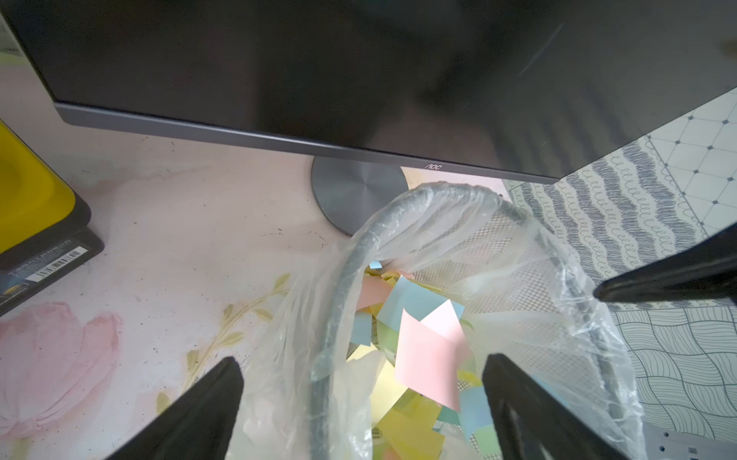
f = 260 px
**Question:** Looking at this photo, what's the depth of the spot at x=63, y=322? Answer in a sentence.
**Answer:** The spot at x=63, y=322 has a depth from the camera of 0.260m.

**Question:** How far back from the lens is the spot at x=286, y=62? Answer in a sentence.
**Answer:** The camera sees the spot at x=286, y=62 at a depth of 0.156m.

**Question:** What is the distance between the camera and the spot at x=251, y=293? Answer in a sentence.
**Answer:** The depth of the spot at x=251, y=293 is 0.344m.

